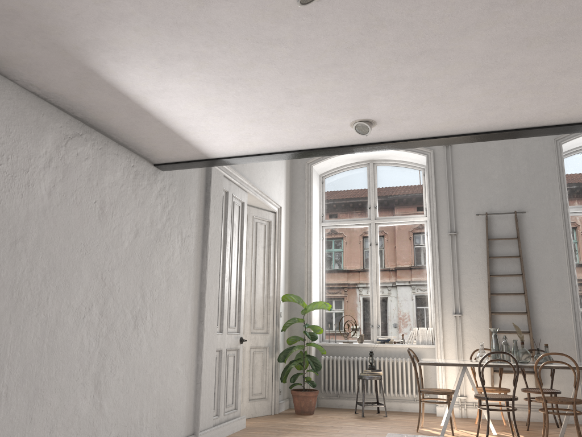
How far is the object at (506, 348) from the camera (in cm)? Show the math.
Edge pixels: (504, 335), (508, 361)
True size: about 30.3 cm
Apparent size = sqrt((508 - 504)^2 + (361 - 335)^2) = 26 px
Focal length: about 500 px
Distance from the camera = focal length * true size / apparent size = 500 * 30.3 / 26 = 582.7 cm
